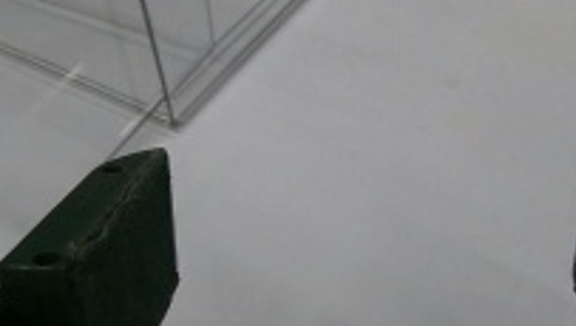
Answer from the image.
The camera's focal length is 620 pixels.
**Estimate the distance between the camera and the surface at [463, 185]. Write numbers in words.**
nineteen centimetres

**how far away is the surface at [273, 97] from the camera in this shot
Write numbers in words.**
twenty-two centimetres

**Report the depth value at the surface at [194, 174]. Write numbers in words.**
twenty centimetres

**Depth to the surface at [80, 151], please. Write numbers in words.**
twenty-one centimetres

**Is the distance from the camera to the surface at [89, 86] greater than the distance to the surface at [563, 174]? True or false?**
true

**Can you measure the surface at [276, 114] to the surface at [563, 174]? Write numbers in words.**
ten centimetres

**Looking at this photo, what's the depth of the surface at [276, 114]? Write numbers in words.**
twenty-two centimetres

